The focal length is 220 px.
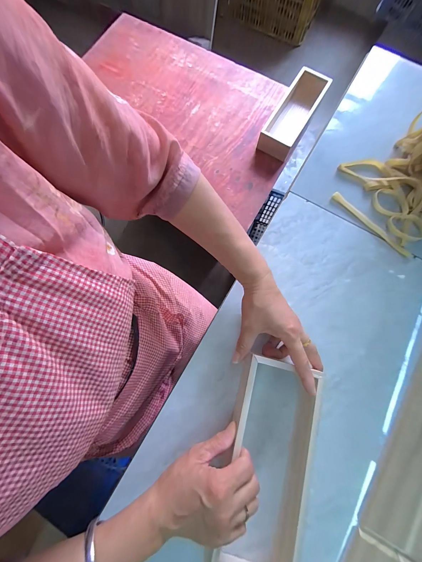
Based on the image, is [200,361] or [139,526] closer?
[139,526]

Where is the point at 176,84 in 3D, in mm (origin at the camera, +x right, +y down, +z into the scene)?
(-120, -685, 772)

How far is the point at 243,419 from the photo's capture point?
296 millimetres

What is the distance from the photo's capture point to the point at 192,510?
0.789 ft

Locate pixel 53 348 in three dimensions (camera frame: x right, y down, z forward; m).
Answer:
(-0.114, 0.049, 0.161)

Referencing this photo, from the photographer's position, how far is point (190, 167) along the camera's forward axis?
278 mm

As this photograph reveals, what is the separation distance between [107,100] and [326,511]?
0.56 metres

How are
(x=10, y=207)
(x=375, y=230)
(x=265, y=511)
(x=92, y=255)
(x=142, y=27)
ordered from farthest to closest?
(x=142, y=27) → (x=375, y=230) → (x=265, y=511) → (x=92, y=255) → (x=10, y=207)

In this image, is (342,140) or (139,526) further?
(342,140)

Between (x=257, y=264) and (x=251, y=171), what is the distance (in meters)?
0.52

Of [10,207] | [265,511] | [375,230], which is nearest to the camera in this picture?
[10,207]

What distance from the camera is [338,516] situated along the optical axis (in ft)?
1.03

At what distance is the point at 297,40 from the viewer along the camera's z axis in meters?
1.40

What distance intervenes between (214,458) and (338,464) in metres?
0.20

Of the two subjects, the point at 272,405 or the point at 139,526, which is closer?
the point at 139,526

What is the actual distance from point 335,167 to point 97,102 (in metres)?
0.42

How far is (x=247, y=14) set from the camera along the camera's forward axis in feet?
4.50

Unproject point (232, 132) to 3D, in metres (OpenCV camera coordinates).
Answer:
(0.071, -0.484, 0.723)

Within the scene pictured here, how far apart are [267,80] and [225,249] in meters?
0.83

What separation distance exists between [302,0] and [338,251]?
1.72 metres

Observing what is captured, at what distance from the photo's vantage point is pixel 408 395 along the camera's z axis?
34.1 cm

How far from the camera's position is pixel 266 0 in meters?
1.29

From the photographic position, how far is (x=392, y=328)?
0.36 metres
